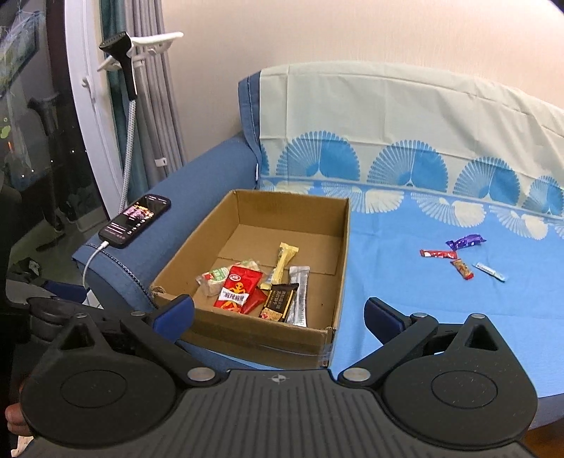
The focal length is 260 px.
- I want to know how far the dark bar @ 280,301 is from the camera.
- 440 millimeters
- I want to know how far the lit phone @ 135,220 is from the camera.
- 459 millimeters
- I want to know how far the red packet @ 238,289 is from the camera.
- 459 millimeters
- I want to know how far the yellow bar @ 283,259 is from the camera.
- 522 millimeters
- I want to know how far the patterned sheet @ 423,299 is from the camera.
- 469 millimeters
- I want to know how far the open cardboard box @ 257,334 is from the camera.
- 342 millimeters
